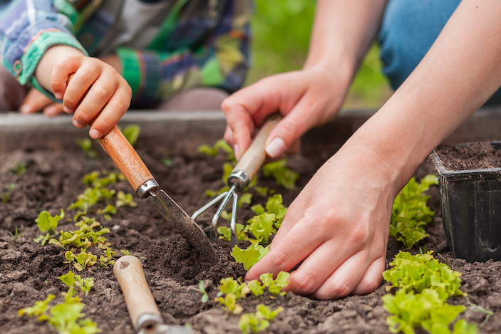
How far off is the second trowel seen at <155, 192> from whoever took this picture?
a: 25.2in
b: 8.7in
c: 5.1in
d: 14.8in
Answer:
a: 25.2in
63in — is pixel <232, 236> closer than that to the camera?
a: No
b: Yes
Answer:
b: Yes
Could you estimate how far the hand cultivator seen at <239, 179> is from the camera?
a: 17.1in
b: 45.9in
c: 28.0in
d: 10.4in
Answer:
c: 28.0in
As seen in the photo, which lies farther from the camera: pixel <371, 208> or pixel <2, 85>?
a: pixel <2, 85>
b: pixel <371, 208>
Answer:
a: pixel <2, 85>
From where this photo was taken, how far away is pixel <438, 128>?
a: 14.1in
b: 26.9in
Answer:
b: 26.9in
